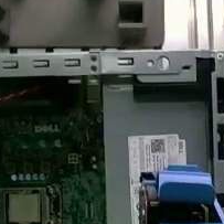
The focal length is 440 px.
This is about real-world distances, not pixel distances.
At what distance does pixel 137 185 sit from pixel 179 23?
235 mm

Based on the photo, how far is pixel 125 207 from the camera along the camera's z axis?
1.048 ft

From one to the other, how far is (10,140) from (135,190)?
196 millimetres

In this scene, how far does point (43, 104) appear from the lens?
12.99 inches

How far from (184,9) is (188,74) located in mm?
201

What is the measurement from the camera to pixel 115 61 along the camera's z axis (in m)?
0.315

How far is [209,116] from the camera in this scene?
1.049 feet

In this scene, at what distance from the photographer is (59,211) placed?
0.458 m

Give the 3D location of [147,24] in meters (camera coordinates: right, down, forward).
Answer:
(0.039, -0.095, 0.486)

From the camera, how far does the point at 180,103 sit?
324 mm

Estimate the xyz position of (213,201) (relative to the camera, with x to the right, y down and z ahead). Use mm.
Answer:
(30, 26, 125)

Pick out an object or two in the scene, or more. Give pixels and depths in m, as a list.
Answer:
- power supply (146,158): 0.322 m

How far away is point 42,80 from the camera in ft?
1.084

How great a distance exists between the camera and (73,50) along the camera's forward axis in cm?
49.0
